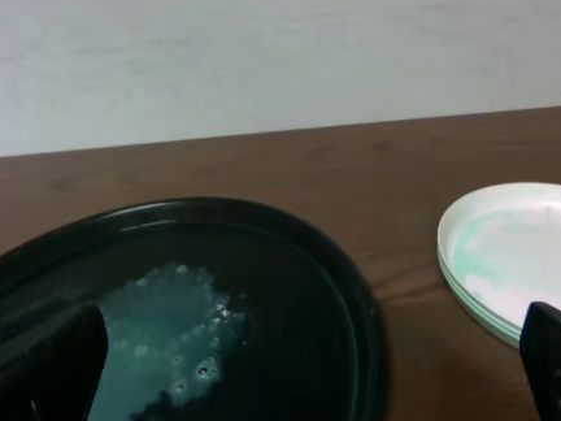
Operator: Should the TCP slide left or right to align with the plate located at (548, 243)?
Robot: right
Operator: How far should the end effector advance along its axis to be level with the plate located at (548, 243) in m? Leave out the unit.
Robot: 0.224
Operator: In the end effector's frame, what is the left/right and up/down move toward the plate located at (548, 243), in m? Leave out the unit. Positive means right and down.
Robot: 0.198, 0.116
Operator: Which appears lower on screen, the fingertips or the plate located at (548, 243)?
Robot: the fingertips
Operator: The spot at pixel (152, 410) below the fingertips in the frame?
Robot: yes
